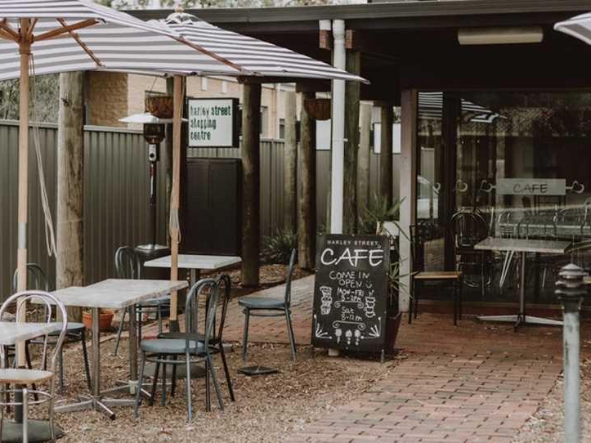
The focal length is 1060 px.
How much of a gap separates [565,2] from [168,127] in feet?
16.7

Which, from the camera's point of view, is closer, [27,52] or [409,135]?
[27,52]

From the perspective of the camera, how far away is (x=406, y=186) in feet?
39.3

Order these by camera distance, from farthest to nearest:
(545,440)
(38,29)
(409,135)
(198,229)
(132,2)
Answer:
1. (132,2)
2. (198,229)
3. (409,135)
4. (38,29)
5. (545,440)

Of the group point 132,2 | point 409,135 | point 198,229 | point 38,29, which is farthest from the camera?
point 132,2

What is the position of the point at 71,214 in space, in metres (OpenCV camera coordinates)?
(-2.13, -0.07, 10.13)

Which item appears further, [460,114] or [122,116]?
[122,116]

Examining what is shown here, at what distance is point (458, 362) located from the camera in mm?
8998

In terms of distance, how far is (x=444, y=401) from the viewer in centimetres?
754

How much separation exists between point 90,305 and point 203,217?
7.45m

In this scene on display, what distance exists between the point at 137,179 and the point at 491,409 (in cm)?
815

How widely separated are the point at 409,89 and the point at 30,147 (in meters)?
4.35

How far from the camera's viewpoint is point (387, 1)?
1201cm

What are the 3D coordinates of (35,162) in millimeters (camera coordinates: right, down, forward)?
(-2996, -683, 12280)

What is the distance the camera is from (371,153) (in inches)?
937

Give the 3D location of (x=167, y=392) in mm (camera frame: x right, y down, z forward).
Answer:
(-955, 1283, 7972)

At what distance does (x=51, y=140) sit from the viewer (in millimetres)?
12349

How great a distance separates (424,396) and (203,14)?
4.38 m

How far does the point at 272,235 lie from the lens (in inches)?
733

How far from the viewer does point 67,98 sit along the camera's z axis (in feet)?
33.1

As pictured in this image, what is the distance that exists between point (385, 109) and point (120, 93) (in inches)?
199

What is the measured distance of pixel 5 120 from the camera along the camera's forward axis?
1133 cm

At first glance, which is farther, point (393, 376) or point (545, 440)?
point (393, 376)
